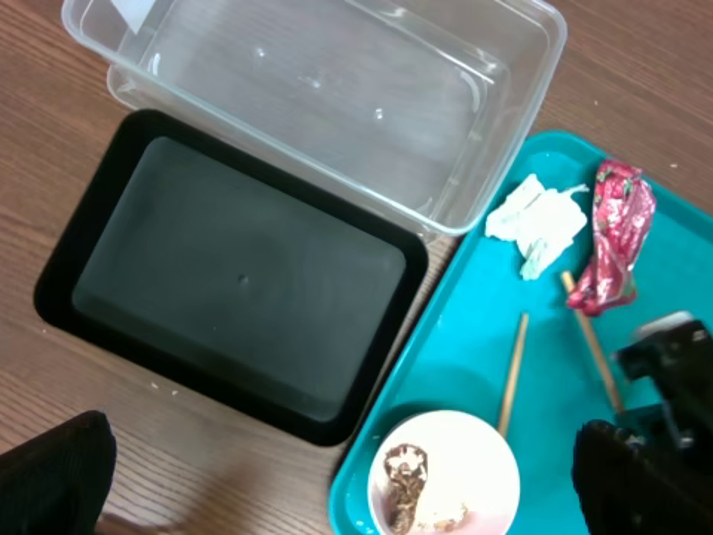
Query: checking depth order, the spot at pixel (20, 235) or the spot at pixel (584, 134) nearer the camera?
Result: The spot at pixel (20, 235)
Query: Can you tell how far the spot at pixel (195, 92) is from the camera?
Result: 41.7 cm
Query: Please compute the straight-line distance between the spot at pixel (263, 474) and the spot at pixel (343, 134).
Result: 30.2 cm
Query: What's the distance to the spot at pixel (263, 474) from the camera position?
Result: 40.4 cm
